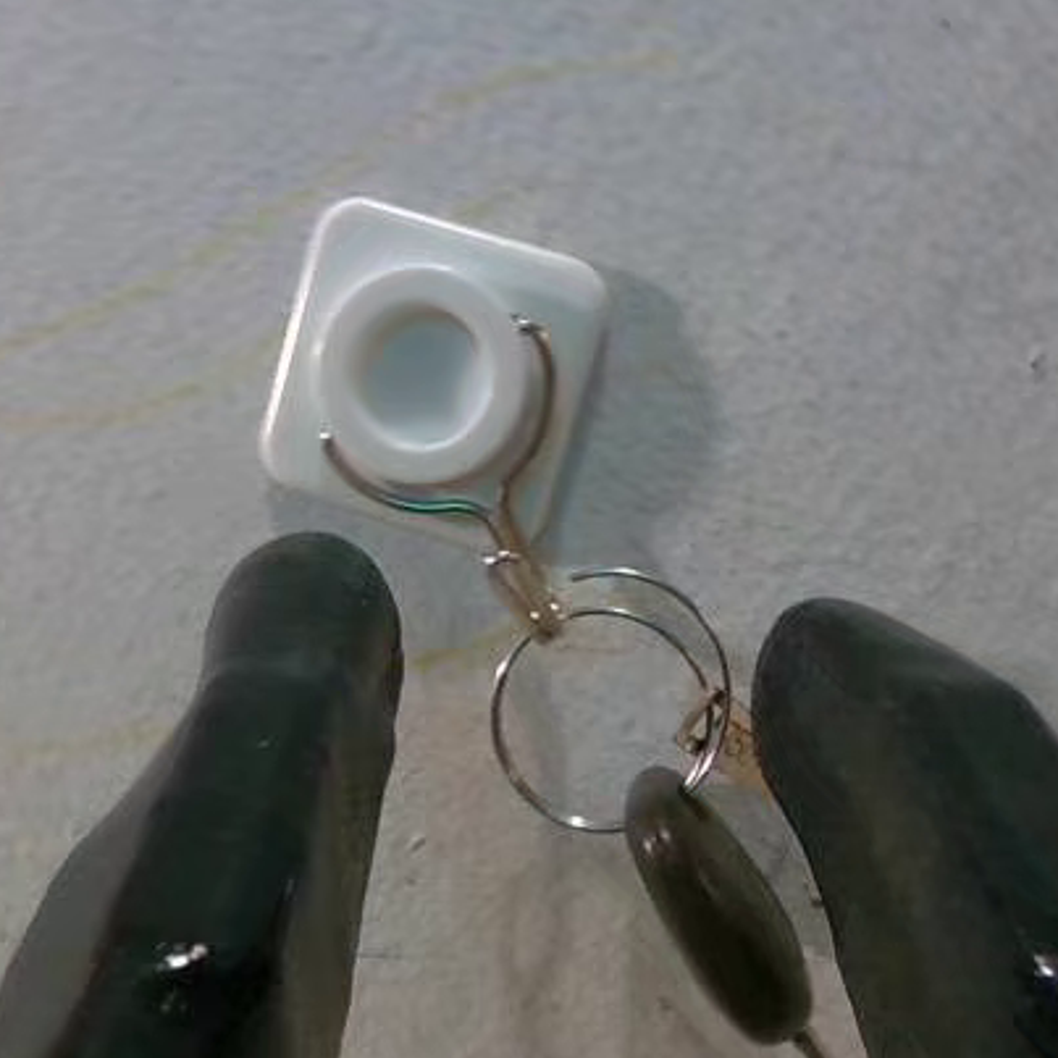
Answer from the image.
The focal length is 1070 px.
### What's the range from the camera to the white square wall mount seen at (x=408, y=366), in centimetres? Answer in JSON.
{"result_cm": 15.0}

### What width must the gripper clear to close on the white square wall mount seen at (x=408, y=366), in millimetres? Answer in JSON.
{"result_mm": 43}

